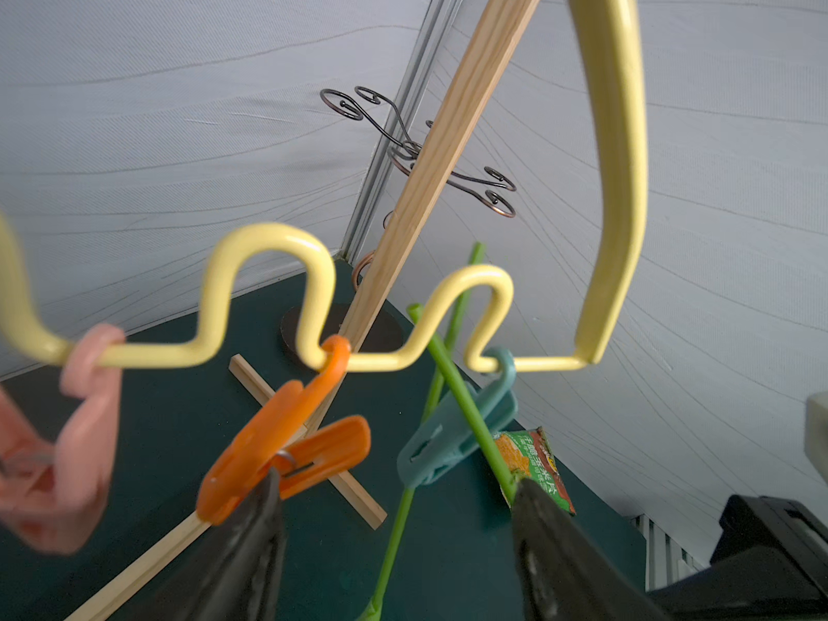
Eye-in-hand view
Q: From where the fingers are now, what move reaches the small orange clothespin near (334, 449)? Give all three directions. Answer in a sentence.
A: Using the gripper's own axes, the move from the fingertips to the small orange clothespin near (334, 449) is 0.8 inches to the left, 0.1 inches up and 0.5 inches forward.
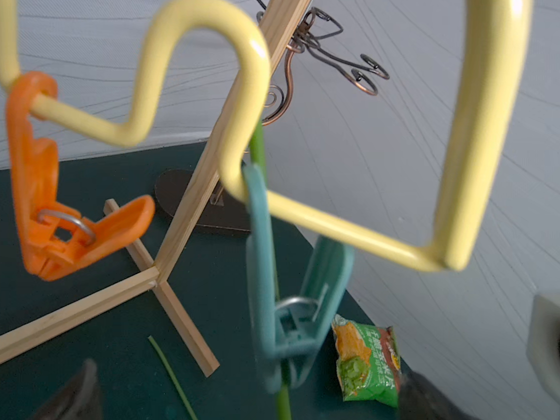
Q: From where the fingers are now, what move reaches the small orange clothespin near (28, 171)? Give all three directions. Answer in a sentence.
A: Using the gripper's own axes, the move from the fingertips to the small orange clothespin near (28, 171) is 2.4 inches to the left, 2.1 inches up and 0.8 inches forward.
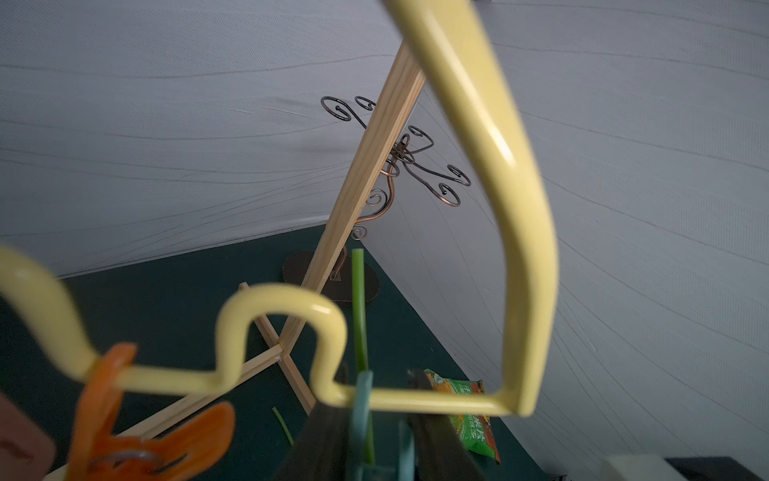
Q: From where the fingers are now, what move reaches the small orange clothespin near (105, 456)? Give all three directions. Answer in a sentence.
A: Using the gripper's own axes, the move from the fingertips to the small orange clothespin near (105, 456) is 3.3 inches to the left, 0.2 inches down and 0.7 inches back.
